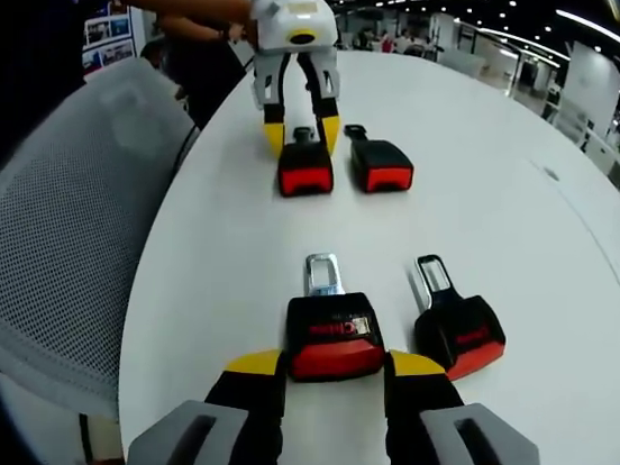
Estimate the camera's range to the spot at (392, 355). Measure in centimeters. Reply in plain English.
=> Looks like 9.2 centimeters.
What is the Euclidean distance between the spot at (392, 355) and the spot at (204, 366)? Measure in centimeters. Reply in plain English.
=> ~11.8 centimeters
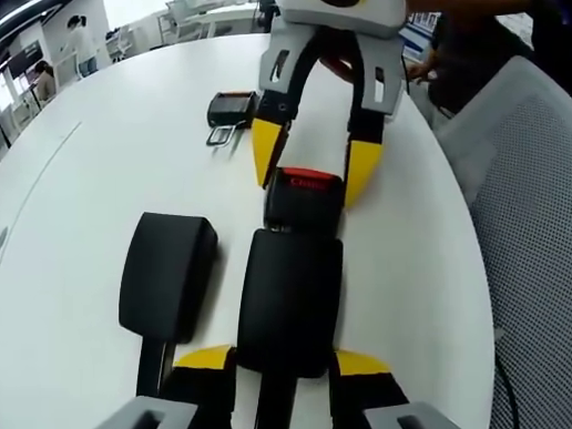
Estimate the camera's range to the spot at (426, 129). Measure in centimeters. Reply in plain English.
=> Looks like 26.3 centimeters.
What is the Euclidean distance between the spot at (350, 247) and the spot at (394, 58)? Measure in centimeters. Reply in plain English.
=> ~14.4 centimeters
